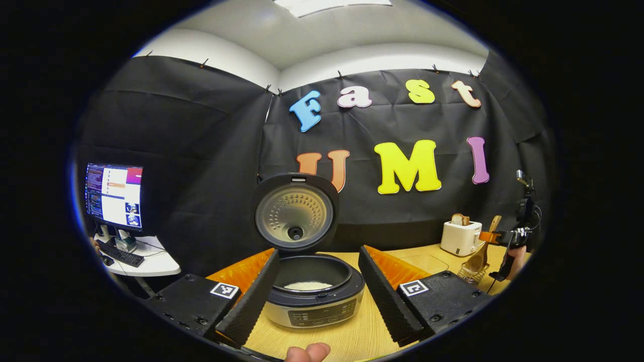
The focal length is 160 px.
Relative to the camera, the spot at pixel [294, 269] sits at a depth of 34.3 centimetres.
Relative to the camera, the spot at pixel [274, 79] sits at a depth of 155.7 centimetres.
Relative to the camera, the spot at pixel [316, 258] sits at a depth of 36.5 centimetres.
